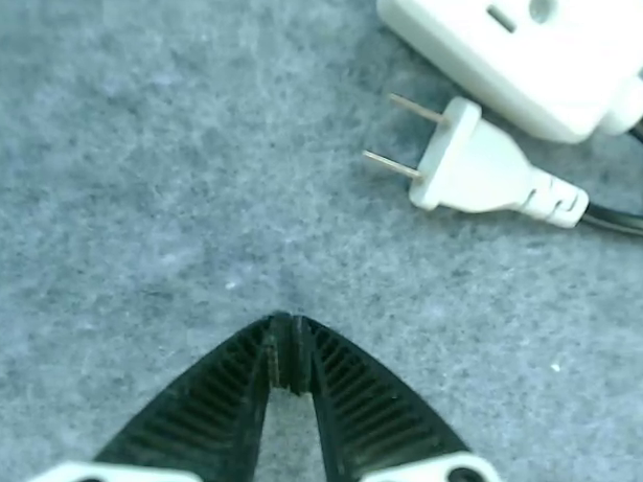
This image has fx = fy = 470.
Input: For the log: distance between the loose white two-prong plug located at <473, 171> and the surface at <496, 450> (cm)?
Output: I get 8.1 centimeters.
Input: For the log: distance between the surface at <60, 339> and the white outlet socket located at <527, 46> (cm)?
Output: I get 12.6 centimeters.
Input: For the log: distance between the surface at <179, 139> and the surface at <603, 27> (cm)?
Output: I get 8.9 centimeters.
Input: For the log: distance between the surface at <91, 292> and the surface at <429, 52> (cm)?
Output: I get 9.7 centimeters.
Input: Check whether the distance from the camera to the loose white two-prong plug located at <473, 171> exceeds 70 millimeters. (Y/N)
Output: Y
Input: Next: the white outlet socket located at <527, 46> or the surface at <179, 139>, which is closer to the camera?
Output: The closer one is the white outlet socket located at <527, 46>.
